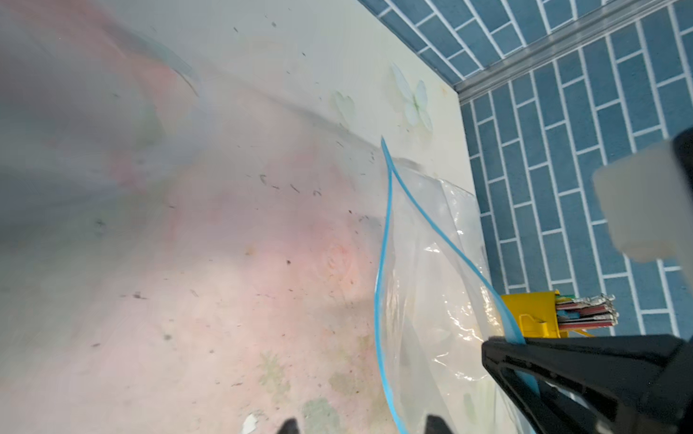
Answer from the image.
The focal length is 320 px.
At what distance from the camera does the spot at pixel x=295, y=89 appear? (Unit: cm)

30.0 centimetres from the camera.

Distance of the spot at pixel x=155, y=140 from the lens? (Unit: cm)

19.9 centimetres or so.

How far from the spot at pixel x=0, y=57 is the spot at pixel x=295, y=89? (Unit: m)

It comes to 0.183 metres.

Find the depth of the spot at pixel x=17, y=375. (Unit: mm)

I'd say 133 millimetres.

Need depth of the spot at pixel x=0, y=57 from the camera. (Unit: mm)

It's about 159 millimetres away.

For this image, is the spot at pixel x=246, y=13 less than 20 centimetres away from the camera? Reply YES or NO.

NO

